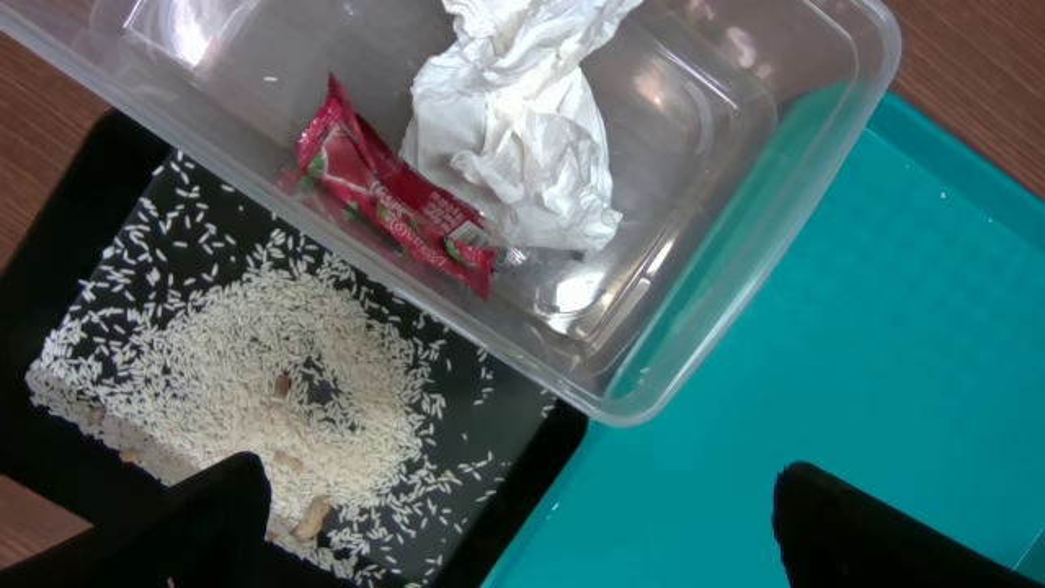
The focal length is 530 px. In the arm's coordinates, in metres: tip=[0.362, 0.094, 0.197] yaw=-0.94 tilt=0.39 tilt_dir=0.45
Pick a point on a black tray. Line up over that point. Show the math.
Black tray: pixel (62, 464)
Where the gripper would land: (500, 366)
Error right in the image ≈ -0.234 m
Error up in the image ≈ -0.074 m
Image right, in the arm's axes = (cos(yaw), sin(yaw)) = (cos(-0.94), sin(-0.94)) = (0.590, -0.808)
Image up, in the arm's axes = (-sin(yaw), cos(yaw)) = (0.808, 0.590)
Move = error right × image right + error up × image up = -0.234 × (0.590, -0.808) + (-0.074) × (0.808, 0.590) = (-0.198, 0.145) m
Goal = tip + move = (0.362, 0.094) + (-0.198, 0.145) = (0.164, 0.239) m
Length of the move = √((-0.198)² + 0.145²) = 0.245 m
Lined up to begin with (within 0.02 m)? 0.245 ≥ 0.02, so no
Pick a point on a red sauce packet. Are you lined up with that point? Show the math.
Red sauce packet: pixel (346, 157)
Where the gripper would land: (500, 366)
Error right in the image ≈ -0.072 m
Error up in the image ≈ 0.087 m
Image right, in the arm's axes = (cos(yaw), sin(yaw)) = (cos(-0.94), sin(-0.94)) = (0.590, -0.808)
Image up, in the arm's axes = (-sin(yaw), cos(yaw)) = (0.808, 0.590)
Move = error right × image right + error up × image up = -0.072 × (0.590, -0.808) + 0.087 × (0.808, 0.590) = (0.028, 0.110) m
Goal = tip + move = (0.362, 0.094) + (0.028, 0.110) = (0.390, 0.204) m
Length of the move = √(0.028² + 0.110²) = 0.114 m
Lined up (within 0.02 m)? 0.114 ≥ 0.02, so no
